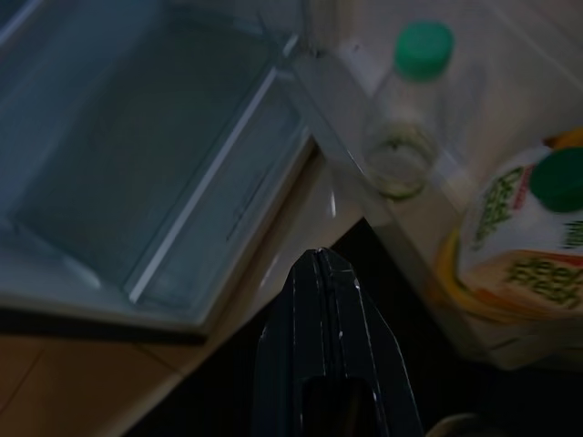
Input: How far back from the lens is the spot at pixel 178,386 in centimeters?
Output: 70.8 centimeters
Input: how far is it the spot at pixel 173,211 to the spot at pixel 113,256
I need it in centimeters.
Output: 10.5 centimeters
Input: Is the spot at pixel 42,168 less than 30 centimeters out from the lens?
Output: No
Input: How far back is the spot at pixel 189,366 relative to the spot at pixel 113,256, as seen by the camera in centimeters?
Output: 20.4 centimeters
Input: How far off is the spot at pixel 178,386 from the spot at pixel 141,285 in centimeters?
Output: 33.1 centimeters
Input: Which is farther away in this picture, the spot at pixel 308,279 or the spot at pixel 173,211?
Output: The spot at pixel 173,211
Input: Determine the distance from the spot at pixel 189,366 to the spot at pixel 308,279. I need it in centimeters.
Output: 71.3 centimeters
